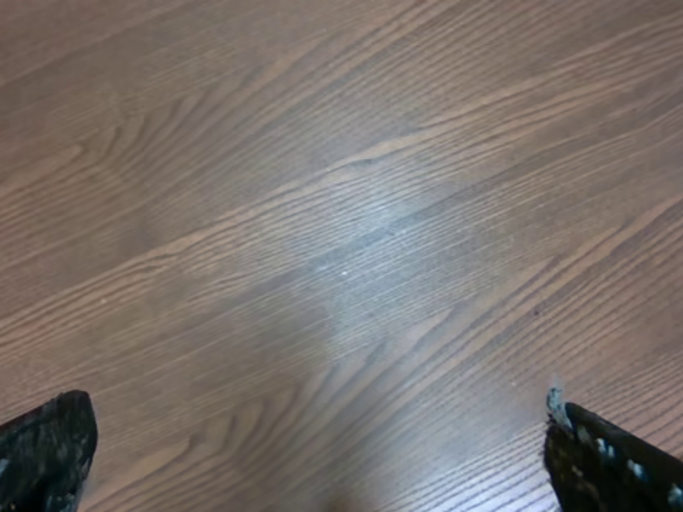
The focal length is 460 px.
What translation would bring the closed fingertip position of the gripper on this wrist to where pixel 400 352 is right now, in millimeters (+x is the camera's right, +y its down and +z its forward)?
(55, 50, 310)

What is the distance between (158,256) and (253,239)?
86 mm

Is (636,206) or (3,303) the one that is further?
(636,206)

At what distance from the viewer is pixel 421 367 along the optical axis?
0.404m

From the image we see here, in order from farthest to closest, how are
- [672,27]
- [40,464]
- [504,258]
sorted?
[672,27]
[504,258]
[40,464]

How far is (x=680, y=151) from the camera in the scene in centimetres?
44.2

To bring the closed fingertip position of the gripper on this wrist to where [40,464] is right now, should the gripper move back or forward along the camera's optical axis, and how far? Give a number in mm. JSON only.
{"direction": "back", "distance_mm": 20}

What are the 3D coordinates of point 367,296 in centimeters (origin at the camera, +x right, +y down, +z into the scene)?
(2.3, 3.6, 41.1)

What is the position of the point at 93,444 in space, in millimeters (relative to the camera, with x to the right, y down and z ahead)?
(-51, 38, 92)

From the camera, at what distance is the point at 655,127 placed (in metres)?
0.444

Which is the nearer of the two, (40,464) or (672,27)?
(40,464)

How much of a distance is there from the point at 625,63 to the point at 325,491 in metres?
0.486

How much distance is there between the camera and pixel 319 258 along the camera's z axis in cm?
41.4

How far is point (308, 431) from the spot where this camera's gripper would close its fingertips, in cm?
32.0

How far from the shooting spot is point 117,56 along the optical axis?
0.435 m

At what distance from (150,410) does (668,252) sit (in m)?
0.482

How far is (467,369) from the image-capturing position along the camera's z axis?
1.329ft

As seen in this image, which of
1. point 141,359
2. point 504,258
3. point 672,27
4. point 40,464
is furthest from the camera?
point 672,27

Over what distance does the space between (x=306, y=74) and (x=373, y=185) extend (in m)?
0.126

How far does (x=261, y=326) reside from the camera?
40.3 centimetres

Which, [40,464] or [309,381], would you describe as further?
[309,381]

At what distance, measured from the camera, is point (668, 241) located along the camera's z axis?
0.429m

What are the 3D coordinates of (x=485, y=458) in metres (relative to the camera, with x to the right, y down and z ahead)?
(0.122, 0.172, 0.395)

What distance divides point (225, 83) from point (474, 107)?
23.7cm

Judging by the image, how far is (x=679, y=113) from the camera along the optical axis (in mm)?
447

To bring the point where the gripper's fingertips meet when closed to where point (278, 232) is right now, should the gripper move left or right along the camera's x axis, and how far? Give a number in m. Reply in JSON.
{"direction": "left", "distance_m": 0.053}

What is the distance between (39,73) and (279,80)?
231mm
